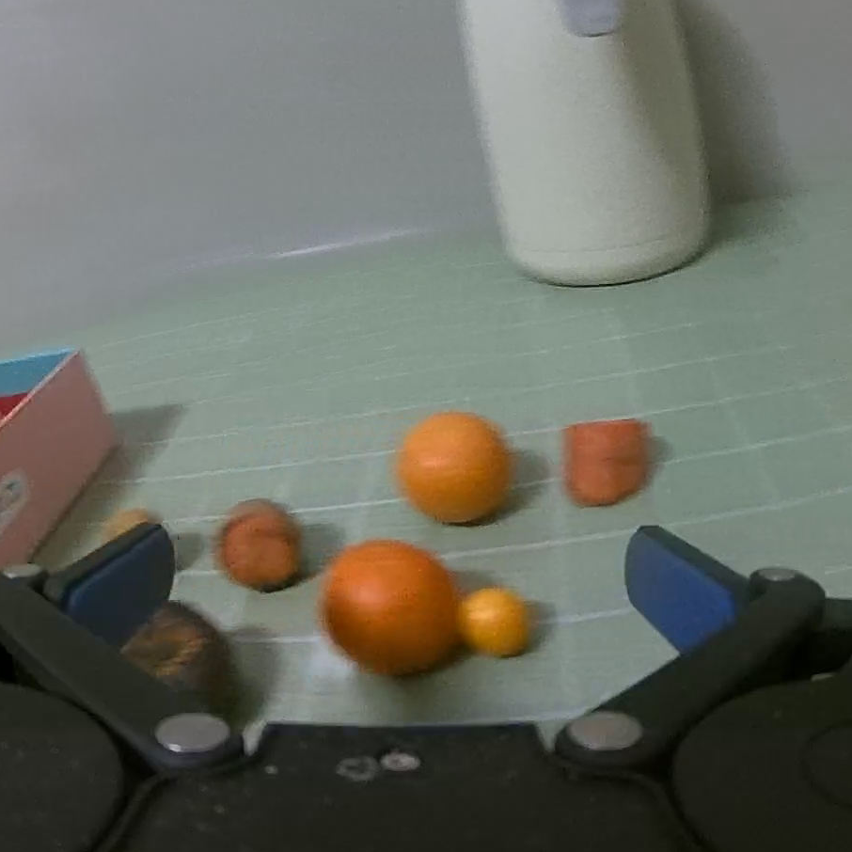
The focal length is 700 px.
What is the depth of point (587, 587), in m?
0.197
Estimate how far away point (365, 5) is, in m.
0.452
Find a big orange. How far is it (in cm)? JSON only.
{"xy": [388, 607], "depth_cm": 17.3}
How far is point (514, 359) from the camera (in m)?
0.336
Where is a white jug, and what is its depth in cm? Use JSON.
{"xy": [593, 104], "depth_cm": 33.2}
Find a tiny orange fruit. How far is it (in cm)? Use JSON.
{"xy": [495, 622], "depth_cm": 17.6}
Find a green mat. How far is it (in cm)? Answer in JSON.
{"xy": [843, 386], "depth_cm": 24.3}
